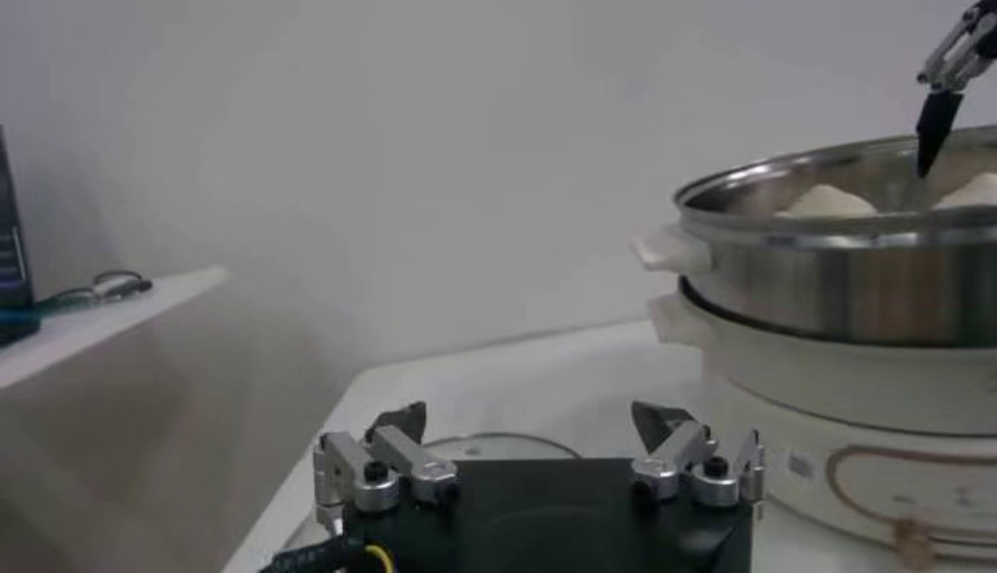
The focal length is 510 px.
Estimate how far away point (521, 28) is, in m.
0.641
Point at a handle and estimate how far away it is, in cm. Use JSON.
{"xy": [670, 249], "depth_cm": 36.4}
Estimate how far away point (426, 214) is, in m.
0.722
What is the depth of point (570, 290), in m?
0.747
